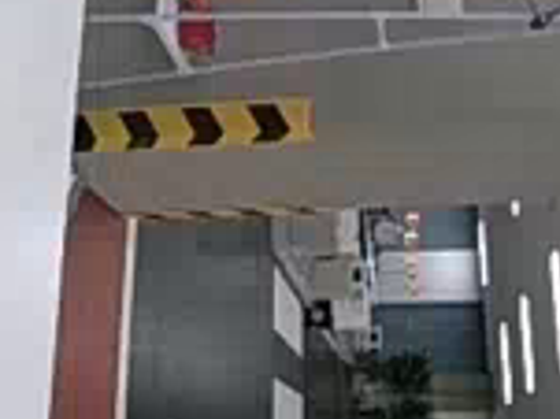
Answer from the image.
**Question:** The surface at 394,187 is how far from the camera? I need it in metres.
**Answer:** 2.68 m

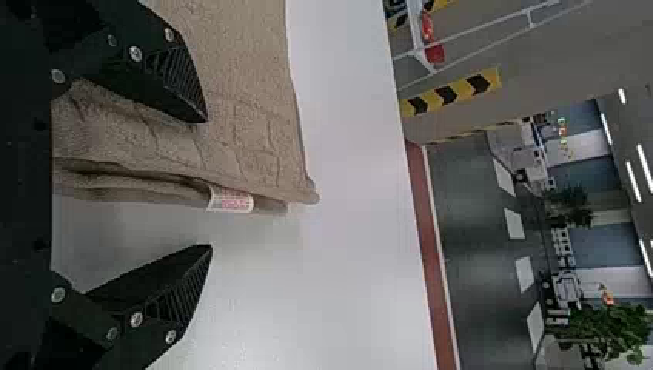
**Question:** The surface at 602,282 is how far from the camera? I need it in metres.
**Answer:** 12.09 m

